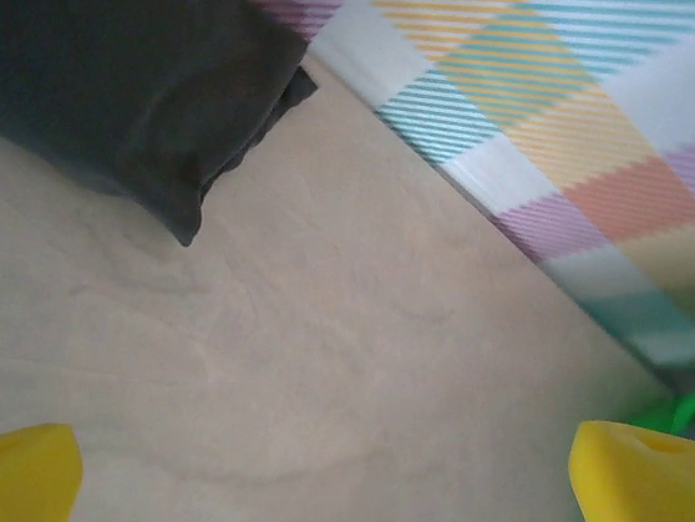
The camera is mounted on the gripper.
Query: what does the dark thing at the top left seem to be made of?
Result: fabric
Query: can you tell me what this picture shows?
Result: a gripper's two yellow tips are over a beige surface, with a piece of dark cloth at the top left and a colourful checked pattern at the top right.
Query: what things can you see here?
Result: dark cloth, checked material, beige surface, yellow gripper tips, something green
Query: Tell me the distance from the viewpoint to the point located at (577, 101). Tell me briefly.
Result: The camera is 38.9 cm from the point located at (577, 101).
